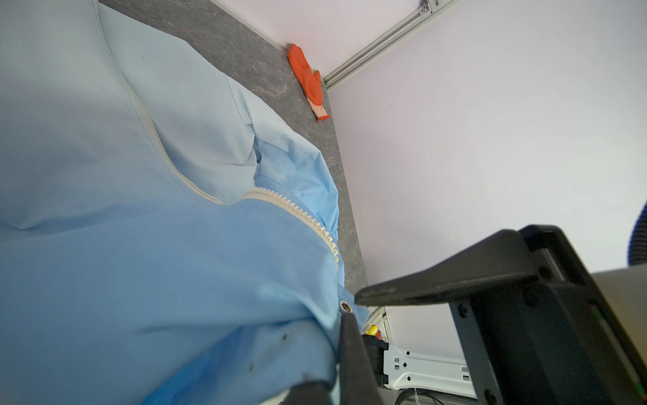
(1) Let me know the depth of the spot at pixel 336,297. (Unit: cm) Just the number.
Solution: 9.6
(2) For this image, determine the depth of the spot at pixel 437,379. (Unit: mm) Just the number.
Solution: 362
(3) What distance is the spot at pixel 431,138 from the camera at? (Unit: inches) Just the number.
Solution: 26.9
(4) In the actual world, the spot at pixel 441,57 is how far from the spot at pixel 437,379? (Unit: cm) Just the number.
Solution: 73.5
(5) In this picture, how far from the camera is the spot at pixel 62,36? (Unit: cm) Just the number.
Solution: 21.9
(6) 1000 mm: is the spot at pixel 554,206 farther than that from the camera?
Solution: no
